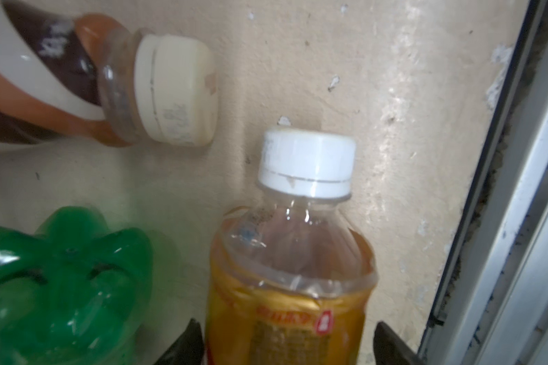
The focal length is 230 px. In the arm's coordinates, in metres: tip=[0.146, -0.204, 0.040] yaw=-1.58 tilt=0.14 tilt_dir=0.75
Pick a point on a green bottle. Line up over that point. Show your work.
Green bottle: pixel (50, 305)
Going straight down, the gripper lands at: (291, 279)
Error right in the picture ≈ -0.073 m
Error up in the picture ≈ 0.025 m (measured parallel to the ground, though from here the point appears below the landing spot)
Picture right, in the arm's axes = (cos(yaw), sin(yaw)) = (cos(-1.58), sin(-1.58)) = (-0.009, -1.000)
Picture up, in the arm's axes = (-sin(yaw), cos(yaw)) = (1.000, -0.009)
Move = error right * picture right + error up * picture up = -0.073 * (-0.009, -1.000) + 0.025 * (1.000, -0.009) = (0.026, 0.073) m
Goal = tip + move = (0.146, -0.204) + (0.026, 0.073) = (0.172, -0.131) m
Distance to move = sqrt(0.026^2 + 0.073^2) = 0.077 m
Already lined up (within 0.02 m)? 0.077 >= 0.02, so no
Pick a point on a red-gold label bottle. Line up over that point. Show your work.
Red-gold label bottle: pixel (292, 358)
Going straight down, the gripper lands at: (291, 279)
Error right in the picture ≈ 0.004 m
Error up in the picture ≈ 0.020 m (measured parallel to the ground, though from here the point appears below the landing spot)
Picture right, in the arm's axes = (cos(yaw), sin(yaw)) = (cos(-1.58), sin(-1.58)) = (-0.009, -1.000)
Picture up, in the arm's axes = (-sin(yaw), cos(yaw)) = (1.000, -0.009)
Move = error right * picture right + error up * picture up = 0.004 * (-0.009, -1.000) + 0.020 * (1.000, -0.009) = (0.020, -0.004) m
Goal = tip + move = (0.146, -0.204) + (0.020, -0.004) = (0.166, -0.208) m
Distance to move = sqrt(0.020^2 + (-0.004)^2) = 0.02040 m
Already lined up (within 0.02 m)? 0.02040 >= 0.02, so no
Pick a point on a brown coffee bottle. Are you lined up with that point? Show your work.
Brown coffee bottle: pixel (40, 90)
Going straight down, the gripper lands at: (291, 279)
Error right in the picture ≈ -0.065 m
Error up in the picture ≈ 0.084 m
Picture right, in the arm's axes = (cos(yaw), sin(yaw)) = (cos(-1.58), sin(-1.58)) = (-0.009, -1.000)
Picture up, in the arm's axes = (-sin(yaw), cos(yaw)) = (1.000, -0.009)
Move = error right * picture right + error up * picture up = -0.065 * (-0.009, -1.000) + 0.084 * (1.000, -0.009) = (0.085, 0.064) m
Goal = tip + move = (0.146, -0.204) + (0.085, 0.064) = (0.231, -0.140) m
Distance to move = sqrt(0.085^2 + 0.064^2) = 0.106 m
Lined up (within 0.02 m)? 0.106 >= 0.02, so no
